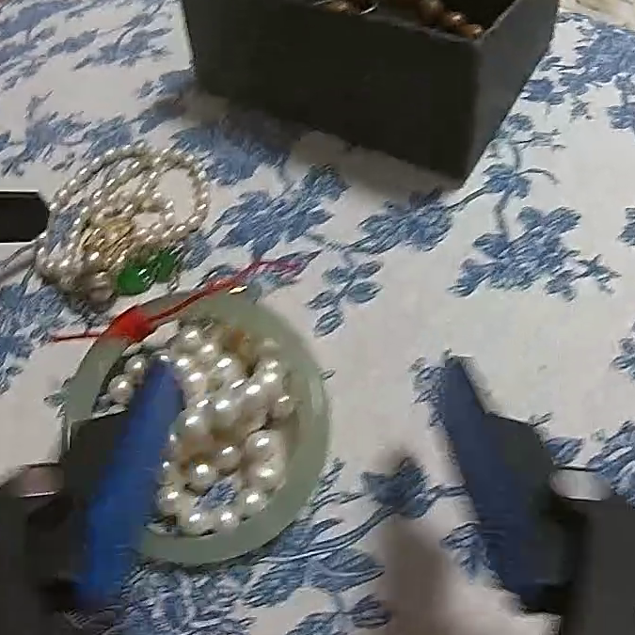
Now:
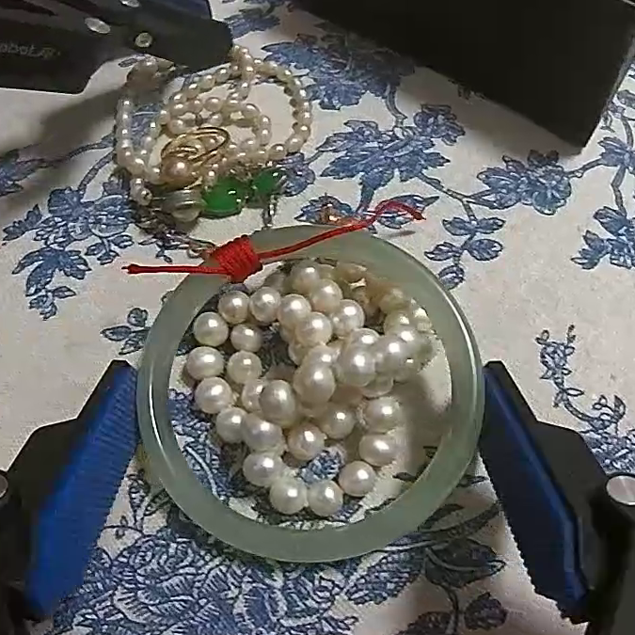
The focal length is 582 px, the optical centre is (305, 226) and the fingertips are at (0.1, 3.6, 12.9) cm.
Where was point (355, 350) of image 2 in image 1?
[222, 395]
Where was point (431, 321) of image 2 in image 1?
[291, 364]
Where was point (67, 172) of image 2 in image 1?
[12, 270]
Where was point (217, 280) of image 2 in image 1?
[118, 346]
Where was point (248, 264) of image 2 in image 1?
[138, 331]
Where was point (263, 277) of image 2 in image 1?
[162, 341]
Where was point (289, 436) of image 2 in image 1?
[186, 471]
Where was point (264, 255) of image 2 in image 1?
[148, 321]
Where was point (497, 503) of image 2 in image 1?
[376, 515]
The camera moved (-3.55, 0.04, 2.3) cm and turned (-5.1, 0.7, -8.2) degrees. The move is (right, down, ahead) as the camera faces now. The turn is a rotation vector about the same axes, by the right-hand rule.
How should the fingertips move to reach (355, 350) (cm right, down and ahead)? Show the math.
Match in image 1: (222, 395)
Lens distortion: small
With the camera's turn undone = (222, 395) rotated by (5.1, -0.7, 8.2) degrees = (197, 327)
Shift in x = 197 - 355 = -158 px
Pixels from centre = 197 - 305 = -108 px
Depth = (focal length * move right - pixels from centre * move ahead) / shift = (582 * (-3.55) - (-108) * 2.3) / (-158) = (-2066.1 - (-248.4)) / (-158) = -1817.7 / (-158) = 11.5 cm
Right of the camera = (x - centre x) * depth / focal length = (355 - 305) * 11.5 / 582 = 1.0 cm
Down from the camera = (y - centre y) * depth / focal length = (350 - 226) * 11.5 / 582 = 2.5 cm
From the fingertips = (right, down, depth) - fingertips = (1.0, 2.5, 11.5) - (0.1, 3.6, 12.9) = (0.9, -1.1, -1.4) cm
Would closing now pinch that exact spot? maybe
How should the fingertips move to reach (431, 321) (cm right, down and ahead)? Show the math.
Match in image 1: (291, 364)
Lens distortion: small
With the camera's turn undone = (291, 364) rotated by (5.1, -0.7, 8.2) degrees = (269, 307)
Shift in x = 269 - 431 = -162 px
Pixels from centre = 269 - 305 = -36 px
Depth = (focal length * move right - pixels from centre * move ahead) / shift = (582 * (-3.55) - (-36) * 2.3) / (-162) = (-2066.1 - (-82.8)) / (-162) = -1983.3 / (-162) = 12.2 cm
Right of the camera = (x - centre x) * depth / focal length = (431 - 305) * 12.2 / 582 = 2.6 cm
Down from the camera = (y - centre y) * depth / focal length = (321 - 226) * 12.2 / 582 = 2.0 cm
From the fingertips = (right, down, depth) - fingertips = (2.6, 2.0, 12.2) - (0.1, 3.6, 12.9) = (2.5, -1.6, -0.7) cm
Would closing now pinch that exact spot? maybe
